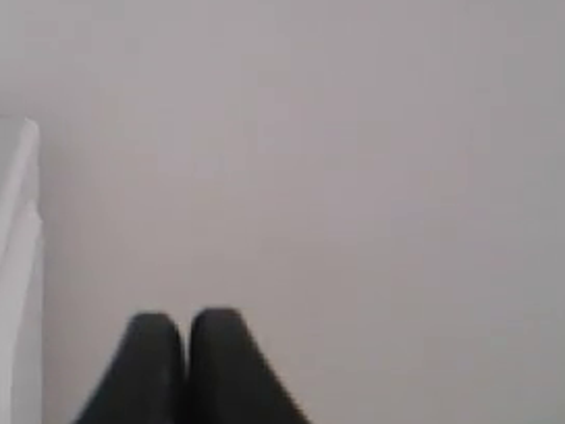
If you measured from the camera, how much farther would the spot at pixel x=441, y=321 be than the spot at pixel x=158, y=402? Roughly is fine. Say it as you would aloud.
fifty-two centimetres
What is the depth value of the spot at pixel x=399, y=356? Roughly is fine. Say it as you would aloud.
sixty-two centimetres
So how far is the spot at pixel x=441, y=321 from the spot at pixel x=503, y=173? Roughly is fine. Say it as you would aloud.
nine centimetres
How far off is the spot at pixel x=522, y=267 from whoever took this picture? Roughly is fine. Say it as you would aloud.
sixty-two centimetres
